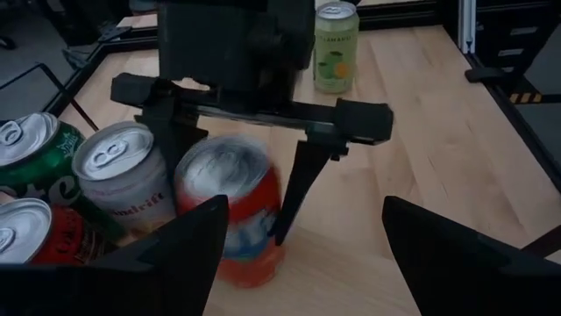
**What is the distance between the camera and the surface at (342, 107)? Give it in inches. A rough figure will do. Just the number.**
7

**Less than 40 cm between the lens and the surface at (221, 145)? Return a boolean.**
true

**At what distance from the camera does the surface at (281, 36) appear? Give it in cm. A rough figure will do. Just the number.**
14

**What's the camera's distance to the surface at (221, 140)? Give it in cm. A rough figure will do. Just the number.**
19

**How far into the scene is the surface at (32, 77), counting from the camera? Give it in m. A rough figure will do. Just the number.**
2.46

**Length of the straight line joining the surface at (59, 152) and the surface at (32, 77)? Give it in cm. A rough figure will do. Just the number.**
310

